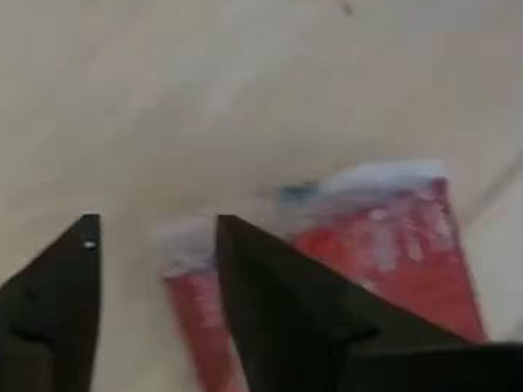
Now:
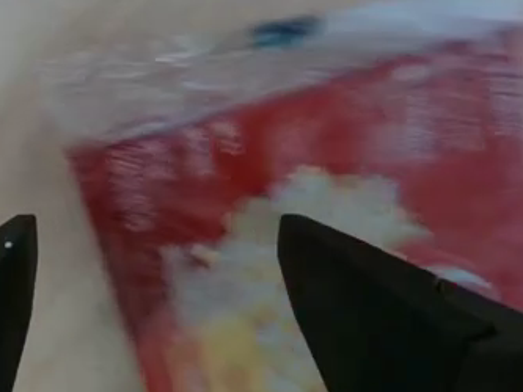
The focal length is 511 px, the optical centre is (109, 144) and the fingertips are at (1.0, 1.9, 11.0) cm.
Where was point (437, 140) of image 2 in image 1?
[397, 256]
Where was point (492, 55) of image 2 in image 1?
[427, 200]
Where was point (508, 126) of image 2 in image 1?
[440, 244]
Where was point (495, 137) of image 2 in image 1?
[433, 252]
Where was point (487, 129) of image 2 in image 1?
[427, 247]
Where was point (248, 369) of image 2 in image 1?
out of view
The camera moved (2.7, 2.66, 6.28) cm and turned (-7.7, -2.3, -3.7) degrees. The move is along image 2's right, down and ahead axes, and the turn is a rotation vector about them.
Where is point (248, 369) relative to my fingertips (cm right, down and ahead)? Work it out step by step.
In image 1: out of view, so can't triangulate
Depth by eye ≈ 12.6 cm
Right of the camera = (x - centre x) · depth / focal length = (248 - 109) · 12.6 / 511 = 3.4 cm
Down from the camera = (y - centre y) · depth / focal length = (369 - 144) · 12.6 / 511 = 5.5 cm
Offset = (right, down, depth) - fingertips = (3.4, 5.5, 12.6) - (1.0, 1.9, 11.0) = (2.4, 3.6, 1.6) cm
Would closing now pinch that exact spot? no
